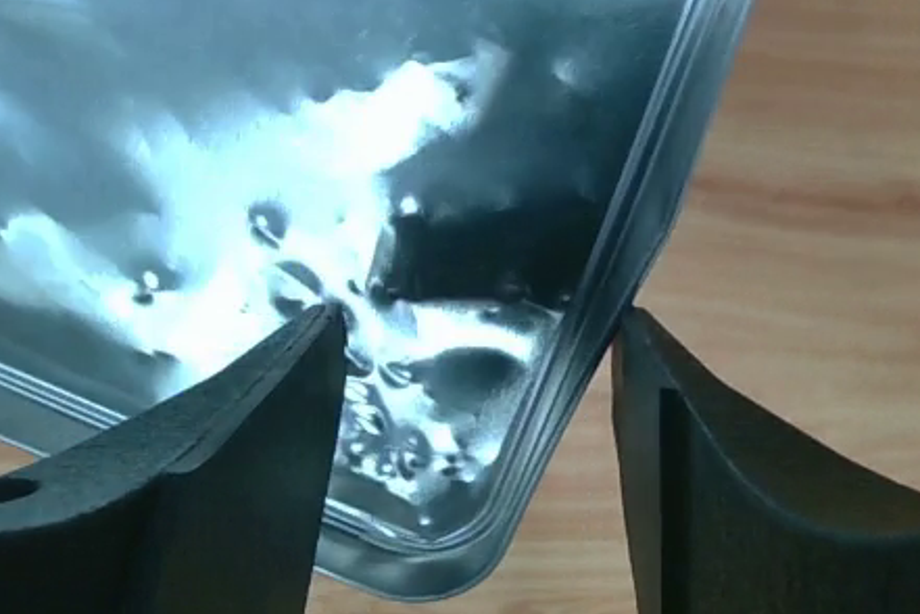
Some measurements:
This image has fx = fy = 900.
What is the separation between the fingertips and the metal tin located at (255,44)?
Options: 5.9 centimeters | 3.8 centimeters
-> 5.9 centimeters
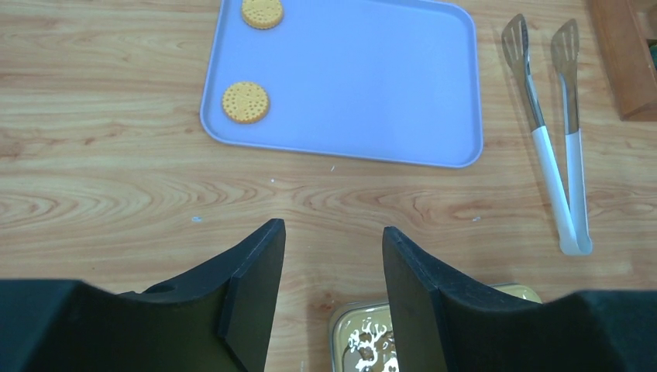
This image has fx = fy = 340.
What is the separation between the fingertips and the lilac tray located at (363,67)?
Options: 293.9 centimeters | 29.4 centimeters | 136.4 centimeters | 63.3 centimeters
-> 29.4 centimeters
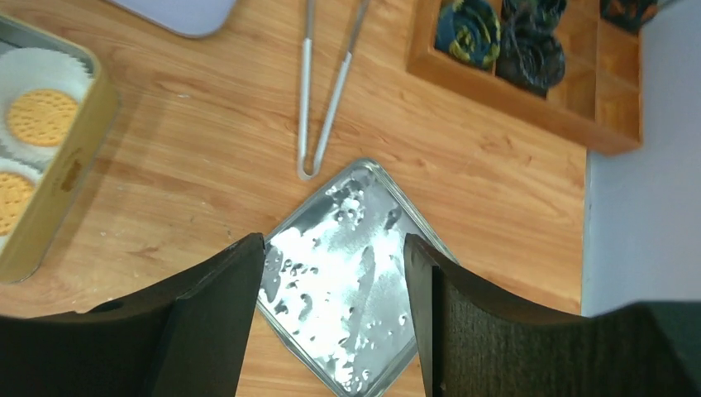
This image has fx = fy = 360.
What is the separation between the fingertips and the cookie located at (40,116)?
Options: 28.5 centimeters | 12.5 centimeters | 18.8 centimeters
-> 28.5 centimeters
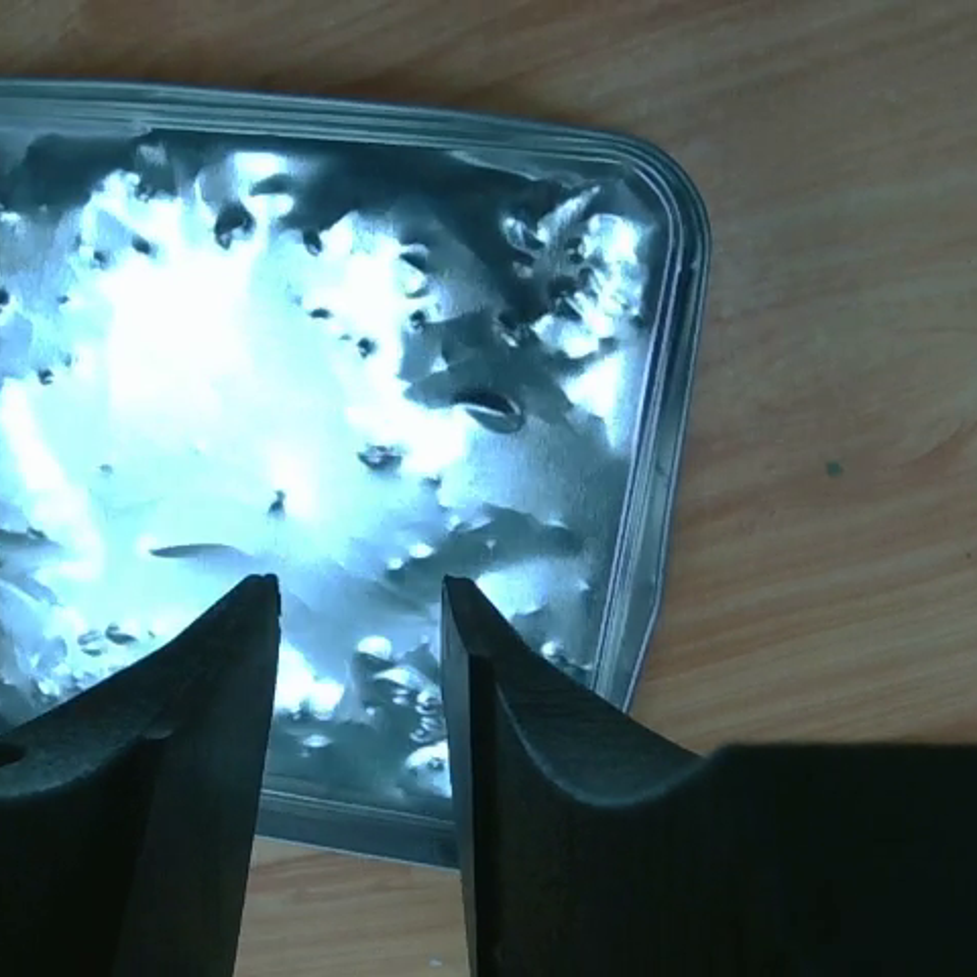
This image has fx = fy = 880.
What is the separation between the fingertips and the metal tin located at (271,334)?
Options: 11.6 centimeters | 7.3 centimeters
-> 7.3 centimeters
